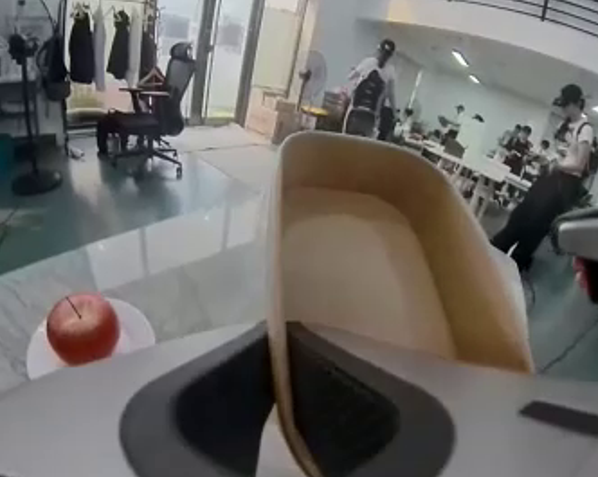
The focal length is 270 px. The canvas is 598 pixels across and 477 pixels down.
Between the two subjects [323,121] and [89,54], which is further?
[323,121]

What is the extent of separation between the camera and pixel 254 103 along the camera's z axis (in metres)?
3.816

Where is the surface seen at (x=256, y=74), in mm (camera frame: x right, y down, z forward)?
(-643, -2555, 3737)

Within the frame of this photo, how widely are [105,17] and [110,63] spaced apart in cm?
50.6

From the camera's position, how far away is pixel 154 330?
12.79 inches

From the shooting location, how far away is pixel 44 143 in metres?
1.985

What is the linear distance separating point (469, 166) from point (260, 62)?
3.439 m

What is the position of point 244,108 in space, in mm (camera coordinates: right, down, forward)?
(-864, -2052, 3942)

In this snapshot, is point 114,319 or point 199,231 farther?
point 199,231

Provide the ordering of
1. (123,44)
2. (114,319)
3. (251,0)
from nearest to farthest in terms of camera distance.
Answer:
(114,319)
(123,44)
(251,0)

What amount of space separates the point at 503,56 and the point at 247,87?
449.8 centimetres

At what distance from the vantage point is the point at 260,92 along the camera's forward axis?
3.712 meters

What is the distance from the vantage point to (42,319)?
268 mm

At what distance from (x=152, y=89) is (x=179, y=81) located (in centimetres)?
33.0

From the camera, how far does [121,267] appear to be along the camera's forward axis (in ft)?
1.263

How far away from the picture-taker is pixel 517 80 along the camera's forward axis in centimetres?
369.8

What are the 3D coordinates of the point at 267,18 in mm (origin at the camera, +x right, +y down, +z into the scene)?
(-441, -3343, 3325)

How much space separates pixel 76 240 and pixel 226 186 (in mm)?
1336

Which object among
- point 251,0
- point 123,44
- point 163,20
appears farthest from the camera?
point 251,0

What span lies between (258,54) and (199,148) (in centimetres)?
197.8

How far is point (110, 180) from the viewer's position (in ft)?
6.392

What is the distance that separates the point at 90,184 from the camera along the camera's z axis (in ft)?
5.982

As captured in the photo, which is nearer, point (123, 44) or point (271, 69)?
point (123, 44)
